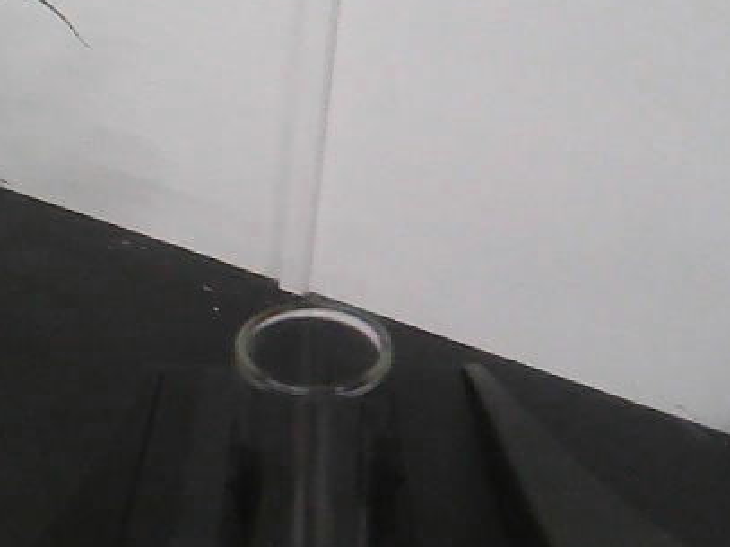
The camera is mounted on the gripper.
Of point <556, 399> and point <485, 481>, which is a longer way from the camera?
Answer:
That's point <556, 399>.
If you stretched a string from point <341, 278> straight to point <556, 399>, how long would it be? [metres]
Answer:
About 0.231 meters, straight-line.
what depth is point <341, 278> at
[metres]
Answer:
0.874 meters from the camera.
